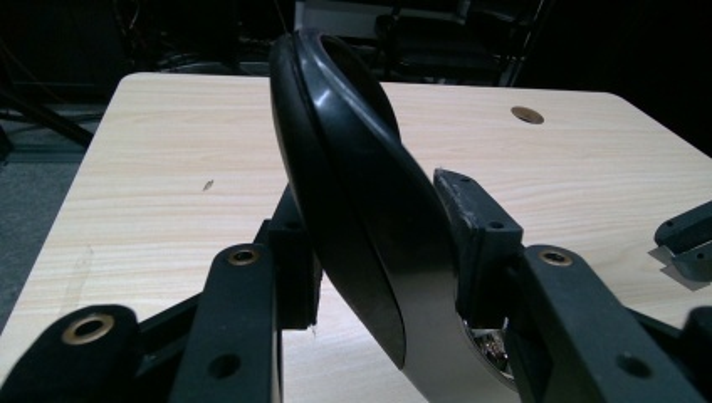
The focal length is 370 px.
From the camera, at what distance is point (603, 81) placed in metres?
1.289

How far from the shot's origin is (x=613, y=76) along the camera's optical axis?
127.9 centimetres

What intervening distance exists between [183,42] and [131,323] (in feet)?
6.810

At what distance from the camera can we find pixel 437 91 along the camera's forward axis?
552 mm

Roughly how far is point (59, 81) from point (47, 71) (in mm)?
47

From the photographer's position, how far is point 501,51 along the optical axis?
1332 millimetres

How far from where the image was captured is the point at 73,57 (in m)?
1.414

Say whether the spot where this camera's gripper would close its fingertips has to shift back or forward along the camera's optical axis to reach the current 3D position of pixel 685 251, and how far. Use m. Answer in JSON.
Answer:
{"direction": "forward", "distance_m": 0.088}

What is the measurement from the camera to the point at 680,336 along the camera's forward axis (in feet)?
0.203

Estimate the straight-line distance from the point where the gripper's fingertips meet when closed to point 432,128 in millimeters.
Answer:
382

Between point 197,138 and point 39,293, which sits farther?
point 197,138

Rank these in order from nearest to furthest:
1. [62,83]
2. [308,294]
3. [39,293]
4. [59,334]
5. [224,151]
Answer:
[59,334] < [308,294] < [39,293] < [224,151] < [62,83]

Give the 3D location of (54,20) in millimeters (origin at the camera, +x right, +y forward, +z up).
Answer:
(-1100, 1321, 659)

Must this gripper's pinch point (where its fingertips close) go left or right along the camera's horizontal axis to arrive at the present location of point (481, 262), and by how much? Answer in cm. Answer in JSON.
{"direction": "right", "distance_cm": 1.8}

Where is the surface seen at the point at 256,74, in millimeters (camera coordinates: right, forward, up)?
(-486, 1769, 617)

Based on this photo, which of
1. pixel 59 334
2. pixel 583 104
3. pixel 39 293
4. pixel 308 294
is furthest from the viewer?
pixel 583 104

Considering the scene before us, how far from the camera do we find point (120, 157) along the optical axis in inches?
13.69

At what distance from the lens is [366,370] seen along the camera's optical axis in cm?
23.6

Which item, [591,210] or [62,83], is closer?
[591,210]

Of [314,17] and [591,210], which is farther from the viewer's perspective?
[314,17]

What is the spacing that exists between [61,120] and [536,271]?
5.070ft

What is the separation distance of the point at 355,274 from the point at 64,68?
1.864m

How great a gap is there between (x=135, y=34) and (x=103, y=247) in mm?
1735

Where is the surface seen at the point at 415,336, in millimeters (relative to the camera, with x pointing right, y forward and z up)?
(14, 85, -31)

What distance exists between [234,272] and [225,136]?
1.165 feet

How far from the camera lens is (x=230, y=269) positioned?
0.070 metres

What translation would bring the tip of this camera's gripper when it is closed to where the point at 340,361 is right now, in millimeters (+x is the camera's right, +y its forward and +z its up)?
(-20, 126, -103)
